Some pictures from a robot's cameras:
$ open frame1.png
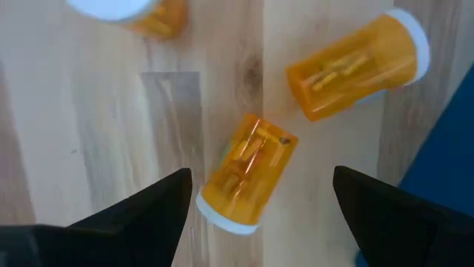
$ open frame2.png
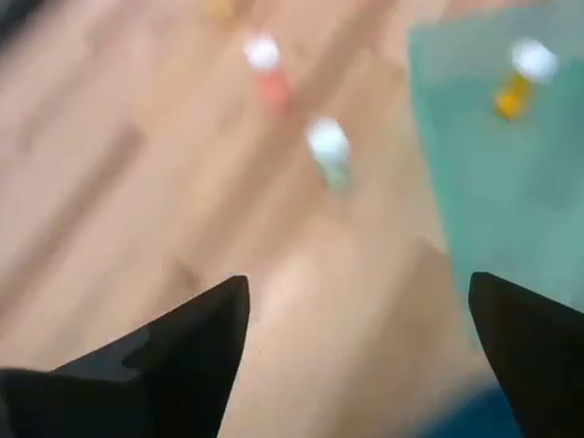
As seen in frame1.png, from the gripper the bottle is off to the right.
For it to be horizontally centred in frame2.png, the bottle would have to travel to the left.
